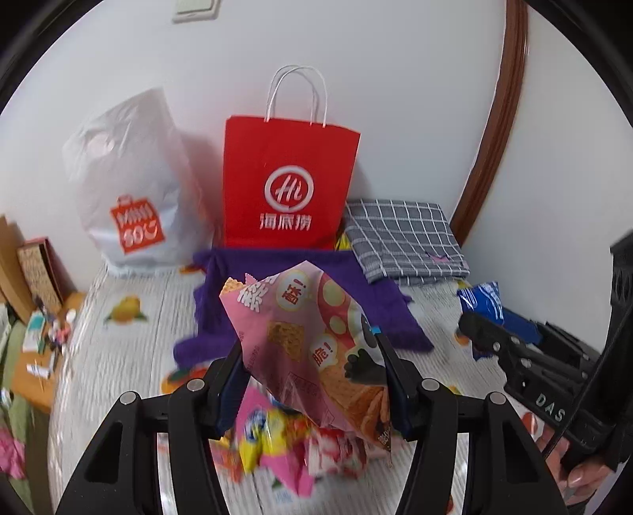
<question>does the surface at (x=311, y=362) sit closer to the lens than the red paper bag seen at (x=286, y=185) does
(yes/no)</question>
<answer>yes</answer>
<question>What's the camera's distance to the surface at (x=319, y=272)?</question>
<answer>0.091 m</answer>
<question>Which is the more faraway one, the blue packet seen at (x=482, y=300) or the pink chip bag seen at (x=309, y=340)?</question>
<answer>the blue packet</answer>
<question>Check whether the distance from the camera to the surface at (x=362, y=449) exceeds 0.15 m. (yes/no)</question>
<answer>yes</answer>
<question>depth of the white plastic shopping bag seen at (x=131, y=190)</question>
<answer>0.273 m</answer>
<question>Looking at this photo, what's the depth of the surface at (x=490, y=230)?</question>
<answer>0.592 m</answer>
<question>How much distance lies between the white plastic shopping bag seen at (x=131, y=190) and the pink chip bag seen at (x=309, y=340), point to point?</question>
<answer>0.361 m</answer>
